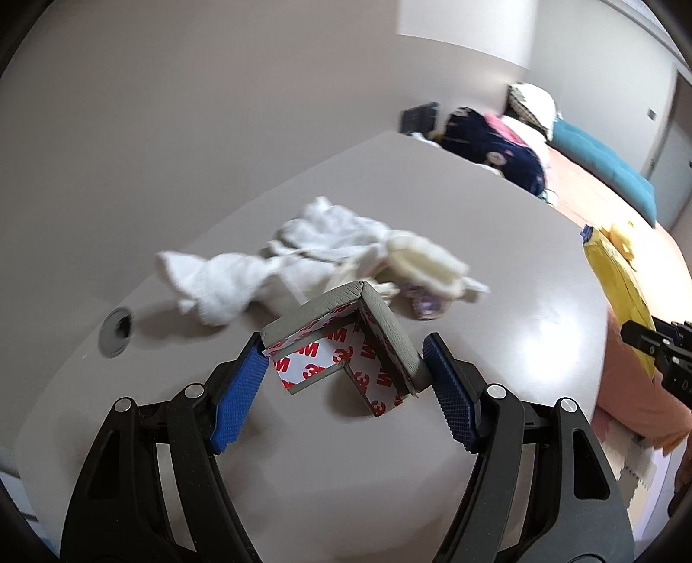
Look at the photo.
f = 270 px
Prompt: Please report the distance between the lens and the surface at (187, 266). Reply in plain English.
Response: It's about 7.0 in away.

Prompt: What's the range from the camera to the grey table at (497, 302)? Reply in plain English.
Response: Maybe 9.9 in.

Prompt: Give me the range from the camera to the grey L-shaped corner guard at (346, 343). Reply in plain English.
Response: Roughly 4.6 in from the viewpoint.

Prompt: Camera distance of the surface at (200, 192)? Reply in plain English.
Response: It's about 10.8 in away.

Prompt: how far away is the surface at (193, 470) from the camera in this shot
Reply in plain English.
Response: 1.6 in or so.

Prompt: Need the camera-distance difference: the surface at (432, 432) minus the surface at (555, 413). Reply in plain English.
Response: Around 4.7 in deeper.

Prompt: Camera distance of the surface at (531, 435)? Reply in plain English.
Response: That's 2.2 in.

